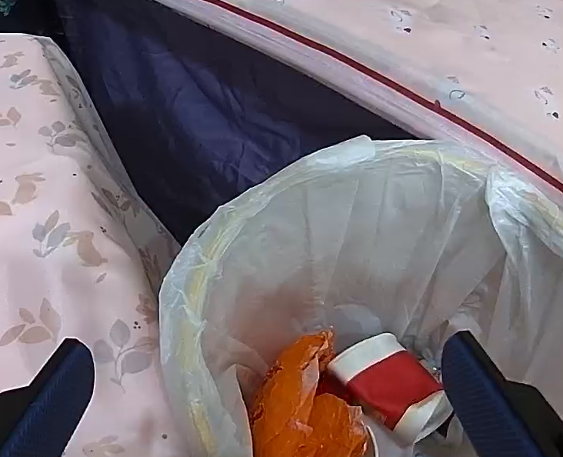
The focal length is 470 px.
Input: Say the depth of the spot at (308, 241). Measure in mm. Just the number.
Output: 306
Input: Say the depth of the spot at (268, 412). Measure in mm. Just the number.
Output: 292
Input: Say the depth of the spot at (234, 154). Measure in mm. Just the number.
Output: 695
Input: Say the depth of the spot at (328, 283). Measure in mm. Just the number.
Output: 358
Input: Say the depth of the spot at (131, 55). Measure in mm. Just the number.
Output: 666
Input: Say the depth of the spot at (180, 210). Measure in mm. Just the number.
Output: 851
